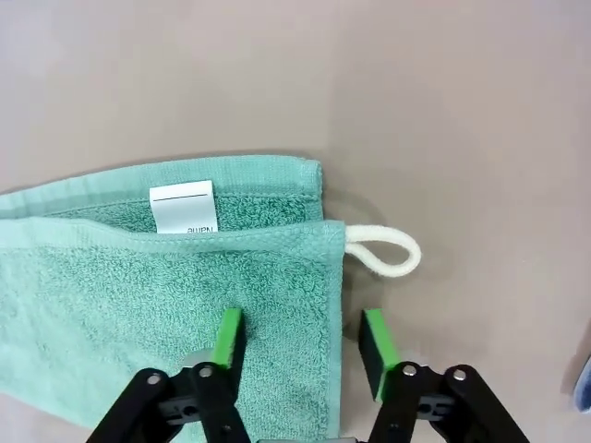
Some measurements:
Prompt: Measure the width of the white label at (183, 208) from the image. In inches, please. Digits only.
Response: 0.9

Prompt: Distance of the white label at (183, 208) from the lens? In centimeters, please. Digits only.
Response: 14.0

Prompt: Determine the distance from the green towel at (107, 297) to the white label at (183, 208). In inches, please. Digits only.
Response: 2.8

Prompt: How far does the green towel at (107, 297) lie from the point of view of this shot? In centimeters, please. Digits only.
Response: 15.7

